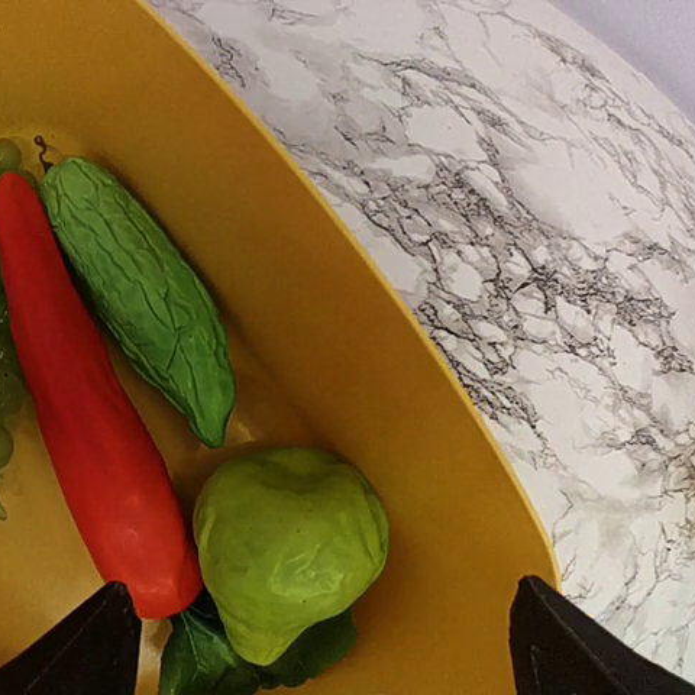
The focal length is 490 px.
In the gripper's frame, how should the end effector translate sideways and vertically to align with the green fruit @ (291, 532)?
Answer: Move the gripper 1.0 centimetres left and 2.2 centimetres down.
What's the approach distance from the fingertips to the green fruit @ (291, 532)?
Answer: Around 4.6 centimetres to go.
